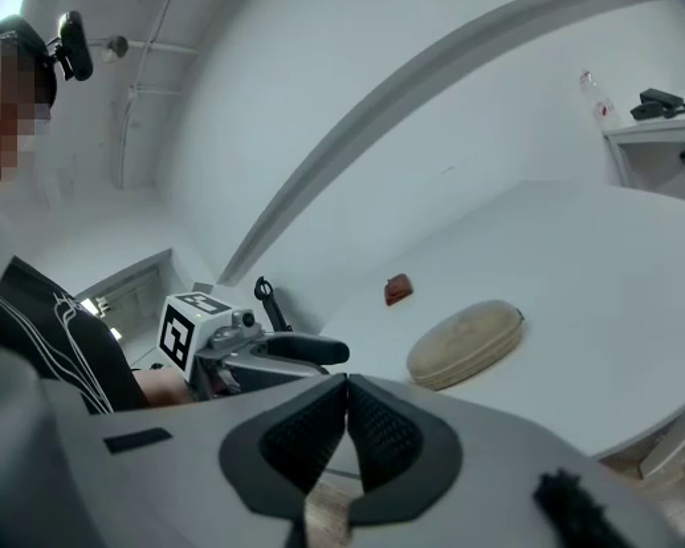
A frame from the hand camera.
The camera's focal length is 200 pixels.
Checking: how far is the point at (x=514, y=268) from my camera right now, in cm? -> 31.8 centimetres
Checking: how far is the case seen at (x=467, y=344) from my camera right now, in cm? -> 19.4 centimetres
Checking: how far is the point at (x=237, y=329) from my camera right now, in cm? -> 20.1 centimetres
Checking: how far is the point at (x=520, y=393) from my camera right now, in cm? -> 14.5 centimetres
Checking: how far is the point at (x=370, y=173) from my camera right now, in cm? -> 100.1 centimetres
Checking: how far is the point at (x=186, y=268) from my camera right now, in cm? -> 180.1 centimetres
